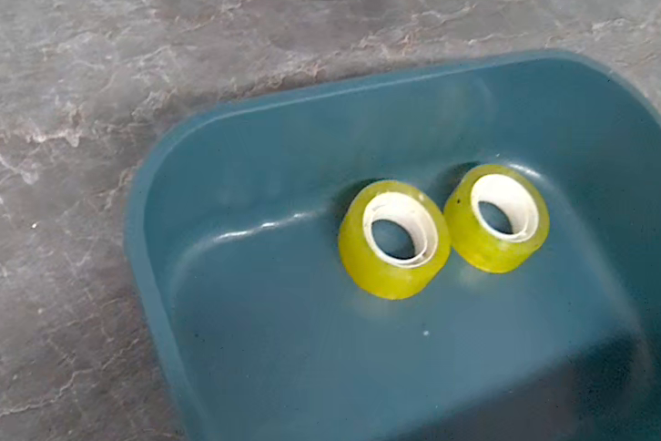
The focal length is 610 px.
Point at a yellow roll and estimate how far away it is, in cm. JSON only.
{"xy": [494, 184], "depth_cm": 30.4}
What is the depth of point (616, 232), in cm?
30.8
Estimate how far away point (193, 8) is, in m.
0.316
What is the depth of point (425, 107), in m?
0.264
